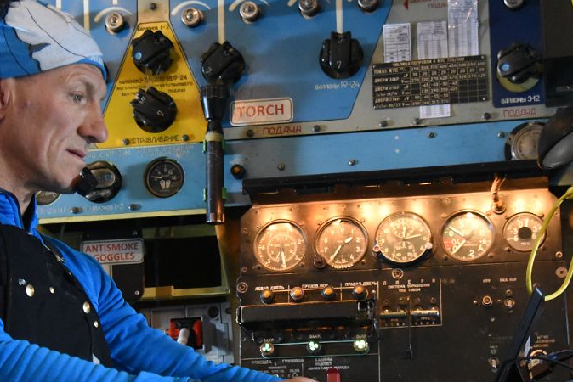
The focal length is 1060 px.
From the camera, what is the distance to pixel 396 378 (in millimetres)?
2526

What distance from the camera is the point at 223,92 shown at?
2.74 m

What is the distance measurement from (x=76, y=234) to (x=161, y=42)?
0.58 m

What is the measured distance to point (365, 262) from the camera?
2.64 metres

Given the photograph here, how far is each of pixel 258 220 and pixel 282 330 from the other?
30cm

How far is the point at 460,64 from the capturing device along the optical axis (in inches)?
107

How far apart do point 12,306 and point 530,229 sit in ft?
4.38

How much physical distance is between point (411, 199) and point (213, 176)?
0.50m

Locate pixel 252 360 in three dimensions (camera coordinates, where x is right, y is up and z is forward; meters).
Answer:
(-0.08, -0.42, 2.61)

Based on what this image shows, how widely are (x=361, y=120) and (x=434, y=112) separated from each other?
182 millimetres

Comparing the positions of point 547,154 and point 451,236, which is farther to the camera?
point 451,236

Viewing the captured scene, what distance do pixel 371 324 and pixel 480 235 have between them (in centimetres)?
35

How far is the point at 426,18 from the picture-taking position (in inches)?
108

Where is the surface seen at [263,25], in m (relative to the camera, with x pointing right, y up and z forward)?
(-0.06, 0.44, 2.83)

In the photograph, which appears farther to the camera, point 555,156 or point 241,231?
point 241,231

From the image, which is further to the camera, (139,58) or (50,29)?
(139,58)

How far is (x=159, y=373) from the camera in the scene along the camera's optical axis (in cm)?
220

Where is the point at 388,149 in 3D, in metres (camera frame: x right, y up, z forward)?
(0.25, 0.10, 2.67)

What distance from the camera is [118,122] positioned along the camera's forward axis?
9.37ft

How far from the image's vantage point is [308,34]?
2801mm

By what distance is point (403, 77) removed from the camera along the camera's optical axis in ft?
8.93
